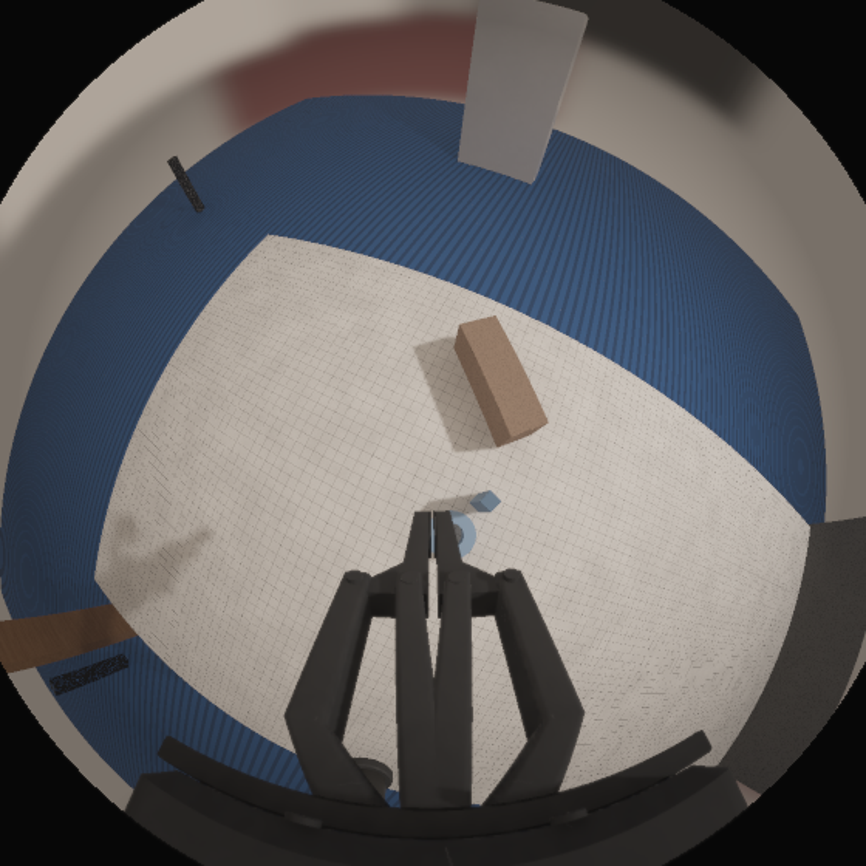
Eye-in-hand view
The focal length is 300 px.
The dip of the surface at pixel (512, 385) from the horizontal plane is 0 deg.
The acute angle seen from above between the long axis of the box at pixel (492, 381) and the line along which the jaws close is 70 deg.
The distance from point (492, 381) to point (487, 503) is 6 in.
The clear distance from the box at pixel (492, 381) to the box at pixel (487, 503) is 3 in.
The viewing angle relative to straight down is 14 deg.
